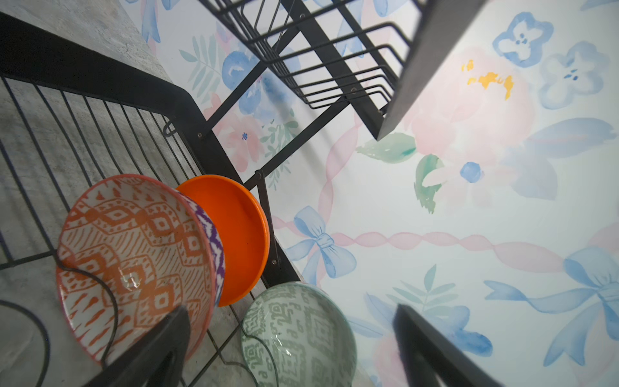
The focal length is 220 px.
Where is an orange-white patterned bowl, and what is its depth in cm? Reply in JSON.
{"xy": [132, 237], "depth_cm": 17.3}
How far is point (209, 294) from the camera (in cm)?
12.2
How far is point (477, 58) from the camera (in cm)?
30.4
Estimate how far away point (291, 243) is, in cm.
42.7
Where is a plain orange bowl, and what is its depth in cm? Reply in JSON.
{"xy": [233, 208], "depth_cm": 20.7}
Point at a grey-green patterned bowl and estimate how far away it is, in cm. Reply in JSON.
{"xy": [293, 316], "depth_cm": 26.3}
